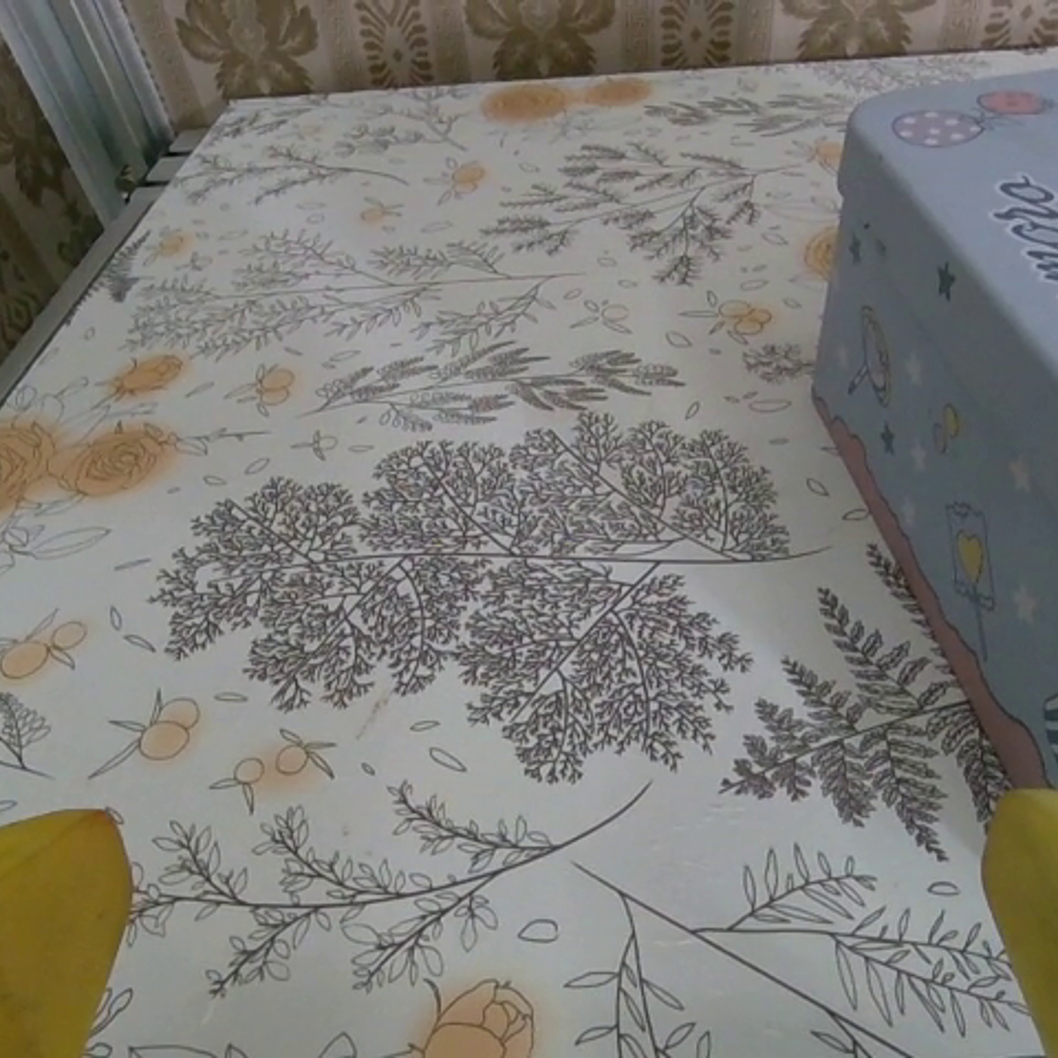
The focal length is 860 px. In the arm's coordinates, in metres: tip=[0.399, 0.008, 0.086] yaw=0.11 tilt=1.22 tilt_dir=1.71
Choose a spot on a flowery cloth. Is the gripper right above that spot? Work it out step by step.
Flowery cloth: at (408, 552)
Where the gripper would land: (589, 1018)
Error right in the picture ≈ -0.041 m
Error up in the picture ≈ 0.105 m
Picture right, in the arm's axes = (cos(yaw), sin(yaw)) = (cos(0.11), sin(0.11)) = (0.994, 0.110)
Picture up, in the arm's axes = (-sin(yaw), cos(yaw)) = (-0.110, 0.994)
Move = error right * picture right + error up * picture up = -0.041 * (0.994, 0.110) + 0.105 * (-0.110, 0.994) = (-0.052, 0.100) m
Target = tip + move = (0.399, 0.008) + (-0.052, 0.100) = (0.347, 0.108) m
Length of the move = sqrt((-0.052)^2 + 0.100^2) = 0.113 m
Lined up (within 0.02 m)? 0.113 >= 0.02, so no
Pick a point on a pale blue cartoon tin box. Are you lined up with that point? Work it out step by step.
Pale blue cartoon tin box: at (1026, 384)
Where the gripper would land: (589, 1018)
Error right in the picture ≈ 0.076 m
Error up in the picture ≈ 0.068 m
Picture right, in the arm's axes = (cos(yaw), sin(yaw)) = (cos(0.11), sin(0.11)) = (0.994, 0.110)
Picture up, in the arm's axes = (-sin(yaw), cos(yaw)) = (-0.110, 0.994)
Move = error right * picture right + error up * picture up = 0.076 * (0.994, 0.110) + 0.068 * (-0.110, 0.994) = (0.068, 0.076) m
Target = tip + move = (0.399, 0.008) + (0.068, 0.076) = (0.467, 0.084) m
Length of the move = sqrt(0.068^2 + 0.076^2) = 0.102 m
Lined up (within 0.02 m)? 0.102 >= 0.02, so no
